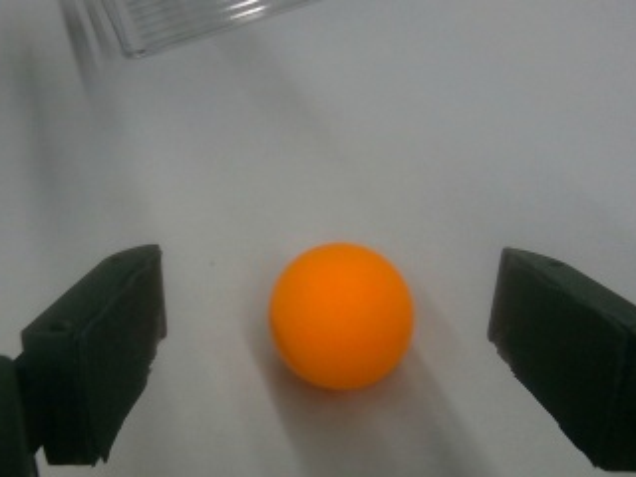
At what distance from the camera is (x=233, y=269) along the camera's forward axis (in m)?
0.158

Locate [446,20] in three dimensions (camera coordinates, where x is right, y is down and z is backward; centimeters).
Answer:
(6.9, -11.8, -23.9)

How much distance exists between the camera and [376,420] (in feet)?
0.427

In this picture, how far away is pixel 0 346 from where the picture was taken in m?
0.141

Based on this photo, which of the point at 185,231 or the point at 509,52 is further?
the point at 509,52

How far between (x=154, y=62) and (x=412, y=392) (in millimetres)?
205

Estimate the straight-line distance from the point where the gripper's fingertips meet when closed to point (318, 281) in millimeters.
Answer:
5

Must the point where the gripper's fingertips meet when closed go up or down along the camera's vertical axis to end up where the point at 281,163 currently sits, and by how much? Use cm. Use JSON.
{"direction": "up", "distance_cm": 3.8}

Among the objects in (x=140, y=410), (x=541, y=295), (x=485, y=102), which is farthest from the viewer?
(x=485, y=102)

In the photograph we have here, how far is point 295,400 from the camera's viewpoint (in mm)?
133

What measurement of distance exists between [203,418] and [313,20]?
0.213m

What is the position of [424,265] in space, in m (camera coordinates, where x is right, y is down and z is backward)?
(0.038, 0.010, -0.158)

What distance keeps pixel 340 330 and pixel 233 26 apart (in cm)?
20.2

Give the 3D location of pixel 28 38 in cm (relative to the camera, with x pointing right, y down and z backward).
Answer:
(-17.1, -11.8, -24.2)

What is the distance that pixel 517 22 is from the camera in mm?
237

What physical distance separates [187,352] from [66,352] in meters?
0.094

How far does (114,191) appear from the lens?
178mm

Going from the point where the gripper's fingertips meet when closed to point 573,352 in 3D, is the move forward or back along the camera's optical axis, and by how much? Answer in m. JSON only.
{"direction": "back", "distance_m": 0.036}

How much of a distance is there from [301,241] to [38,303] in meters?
0.099

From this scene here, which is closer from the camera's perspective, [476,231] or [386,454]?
[386,454]

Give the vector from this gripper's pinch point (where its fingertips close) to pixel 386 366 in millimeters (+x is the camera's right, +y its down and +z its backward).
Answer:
(17, 27, -2)

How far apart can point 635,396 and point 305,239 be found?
113 millimetres

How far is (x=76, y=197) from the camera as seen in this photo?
0.579ft

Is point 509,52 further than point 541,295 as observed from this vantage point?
Yes

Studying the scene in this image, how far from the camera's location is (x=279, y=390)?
135mm

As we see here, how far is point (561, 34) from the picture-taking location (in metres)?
0.230

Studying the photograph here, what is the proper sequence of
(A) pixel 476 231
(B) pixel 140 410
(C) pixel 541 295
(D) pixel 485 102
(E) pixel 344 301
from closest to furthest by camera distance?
(C) pixel 541 295
(E) pixel 344 301
(B) pixel 140 410
(A) pixel 476 231
(D) pixel 485 102
